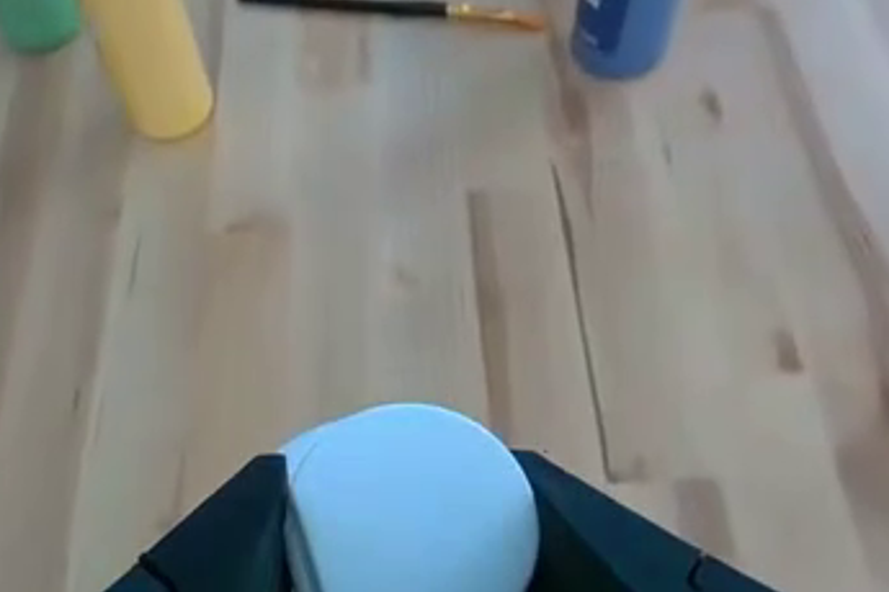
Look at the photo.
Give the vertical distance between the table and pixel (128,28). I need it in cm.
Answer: 7.3
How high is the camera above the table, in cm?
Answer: 32.7
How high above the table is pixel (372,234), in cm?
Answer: 0.0
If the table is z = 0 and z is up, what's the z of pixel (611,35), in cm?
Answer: 2.7
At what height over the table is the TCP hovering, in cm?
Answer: 22.2
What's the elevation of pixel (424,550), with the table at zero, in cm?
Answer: 23.6
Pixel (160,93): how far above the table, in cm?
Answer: 3.2
